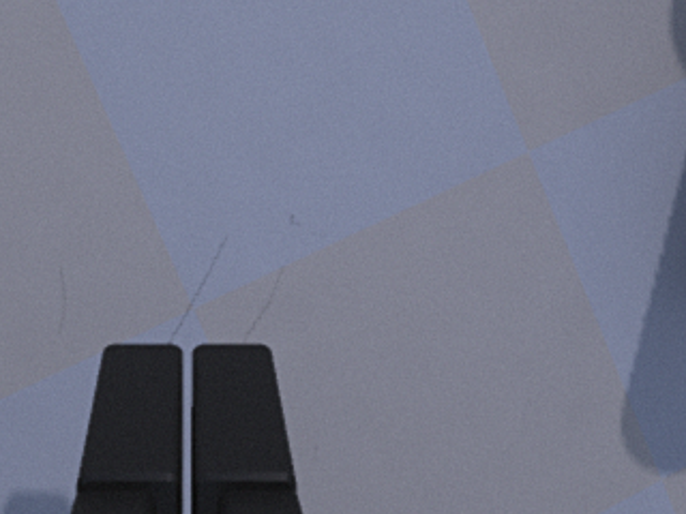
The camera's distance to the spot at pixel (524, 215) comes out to 14 centimetres.
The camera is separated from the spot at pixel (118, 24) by 12 centimetres.
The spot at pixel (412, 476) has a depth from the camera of 14 centimetres.
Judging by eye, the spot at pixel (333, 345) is 13 centimetres from the camera.
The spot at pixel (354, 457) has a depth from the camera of 13 centimetres.
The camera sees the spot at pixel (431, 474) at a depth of 14 centimetres.
